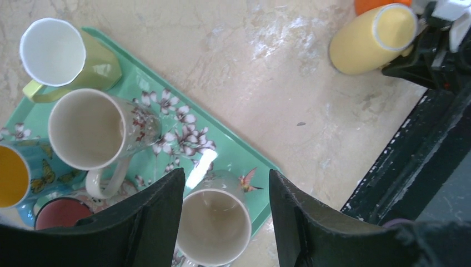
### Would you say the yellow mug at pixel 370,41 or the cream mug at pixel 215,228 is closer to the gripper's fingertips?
the cream mug

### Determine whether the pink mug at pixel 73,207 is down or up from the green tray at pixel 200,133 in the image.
down

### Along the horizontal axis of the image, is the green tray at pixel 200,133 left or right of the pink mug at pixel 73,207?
right

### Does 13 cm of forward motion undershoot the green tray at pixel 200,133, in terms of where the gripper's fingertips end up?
yep

